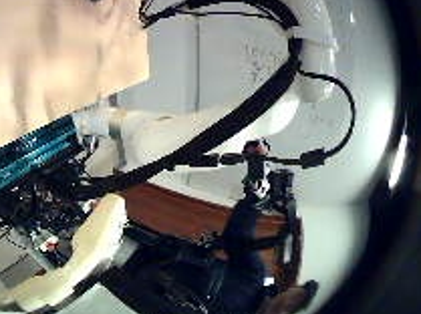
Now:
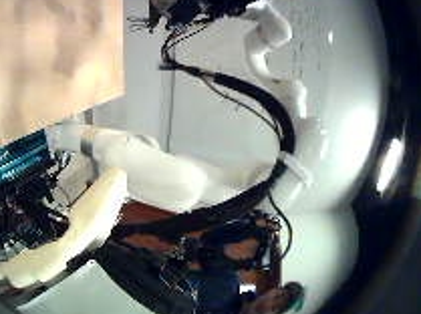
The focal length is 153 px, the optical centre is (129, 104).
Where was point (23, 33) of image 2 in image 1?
[40, 21]
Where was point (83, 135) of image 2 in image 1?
[111, 119]
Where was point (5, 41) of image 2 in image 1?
[23, 30]
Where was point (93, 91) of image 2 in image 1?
[118, 74]
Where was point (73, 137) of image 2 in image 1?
[101, 121]
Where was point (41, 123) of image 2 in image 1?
[66, 109]
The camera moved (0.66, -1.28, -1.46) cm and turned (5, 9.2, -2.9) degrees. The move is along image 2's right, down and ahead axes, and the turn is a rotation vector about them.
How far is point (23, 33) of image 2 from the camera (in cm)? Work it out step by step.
In image 1: (40, 21)
Lens distortion: too large to triangulate
Depth by eye ≈ 28.3 cm
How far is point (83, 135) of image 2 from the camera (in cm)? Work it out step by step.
In image 1: (111, 119)
Lens distortion: small
With the camera's turn undone = (111, 119) rotated by (-5, -9.2, 2.9) degrees = (84, 132)
Parallax in y = 132 − 135 = -3 px, too small to triangulate
Depth by eye ≈ 39.5 cm
